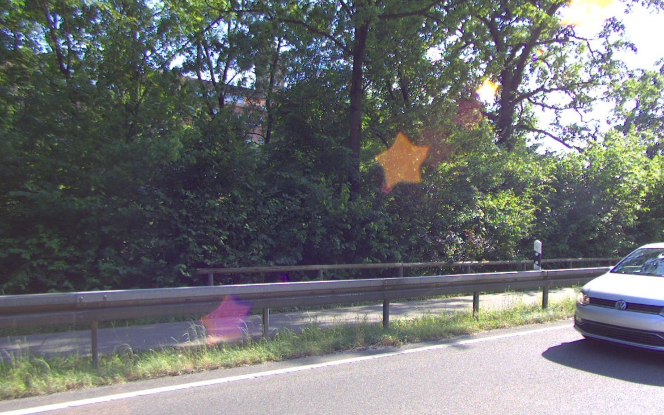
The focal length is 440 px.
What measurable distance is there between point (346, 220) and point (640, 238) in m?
13.0

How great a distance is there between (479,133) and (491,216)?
8.37 feet

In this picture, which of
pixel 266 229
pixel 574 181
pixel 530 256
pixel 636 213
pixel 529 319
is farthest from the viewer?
pixel 636 213

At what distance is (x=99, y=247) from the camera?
781cm

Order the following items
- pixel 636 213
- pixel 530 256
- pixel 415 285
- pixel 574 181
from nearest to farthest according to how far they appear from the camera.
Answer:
pixel 415 285
pixel 530 256
pixel 574 181
pixel 636 213

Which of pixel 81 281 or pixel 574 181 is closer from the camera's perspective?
pixel 81 281

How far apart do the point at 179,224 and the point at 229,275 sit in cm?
137

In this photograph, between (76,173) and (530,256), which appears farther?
(530,256)

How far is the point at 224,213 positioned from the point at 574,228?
481 inches

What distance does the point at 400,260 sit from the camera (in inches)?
405

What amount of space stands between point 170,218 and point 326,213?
15.6 feet

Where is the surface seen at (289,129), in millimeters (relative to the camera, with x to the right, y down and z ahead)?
(-1231, -2159, 12965)

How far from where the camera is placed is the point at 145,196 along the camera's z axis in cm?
837

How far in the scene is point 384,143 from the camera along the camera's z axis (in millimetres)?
25739

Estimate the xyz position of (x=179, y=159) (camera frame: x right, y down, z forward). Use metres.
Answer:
(-2.70, -0.80, 7.84)

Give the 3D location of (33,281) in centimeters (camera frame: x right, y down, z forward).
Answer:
(-502, 120, 740)

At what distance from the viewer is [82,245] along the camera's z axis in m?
7.67

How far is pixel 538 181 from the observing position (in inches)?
608

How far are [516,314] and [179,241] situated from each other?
20.4 feet

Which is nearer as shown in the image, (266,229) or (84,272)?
(84,272)

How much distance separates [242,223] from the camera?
8.96 meters

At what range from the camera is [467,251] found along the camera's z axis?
497 inches

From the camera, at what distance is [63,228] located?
293 inches
